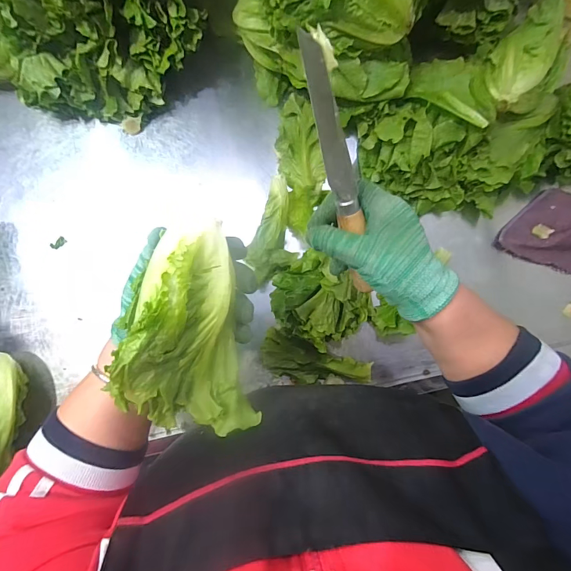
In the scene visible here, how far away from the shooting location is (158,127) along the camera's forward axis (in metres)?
0.496

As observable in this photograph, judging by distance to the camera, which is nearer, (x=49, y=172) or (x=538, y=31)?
(x=538, y=31)

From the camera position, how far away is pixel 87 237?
484mm

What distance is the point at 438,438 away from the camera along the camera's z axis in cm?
24.9

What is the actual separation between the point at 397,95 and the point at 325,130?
248 millimetres

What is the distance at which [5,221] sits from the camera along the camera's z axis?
479 mm

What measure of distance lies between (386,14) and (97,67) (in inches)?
13.57

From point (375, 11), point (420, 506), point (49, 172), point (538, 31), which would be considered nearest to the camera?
point (420, 506)

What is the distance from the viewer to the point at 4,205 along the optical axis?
1.576 feet

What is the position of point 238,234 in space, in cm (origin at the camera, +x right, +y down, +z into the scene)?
(-6.2, -6.8, 47.4)

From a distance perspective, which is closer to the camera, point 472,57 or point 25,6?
point 25,6

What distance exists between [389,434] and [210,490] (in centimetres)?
12.7

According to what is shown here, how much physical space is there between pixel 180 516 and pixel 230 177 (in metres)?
0.403

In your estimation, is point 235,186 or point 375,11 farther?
point 235,186

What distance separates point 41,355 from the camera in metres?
0.464

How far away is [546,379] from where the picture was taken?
10.71 inches

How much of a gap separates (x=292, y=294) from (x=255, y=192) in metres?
0.169

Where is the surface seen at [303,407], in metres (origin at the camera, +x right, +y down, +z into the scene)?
(0.014, 0.094, 0.277)

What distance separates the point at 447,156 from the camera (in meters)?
0.450

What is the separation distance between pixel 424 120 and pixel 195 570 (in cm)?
46.7

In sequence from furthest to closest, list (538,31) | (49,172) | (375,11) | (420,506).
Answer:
(49,172)
(538,31)
(375,11)
(420,506)

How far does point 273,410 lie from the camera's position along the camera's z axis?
10.64 inches

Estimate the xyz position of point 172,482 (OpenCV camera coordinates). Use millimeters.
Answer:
(-75, 132, 239)
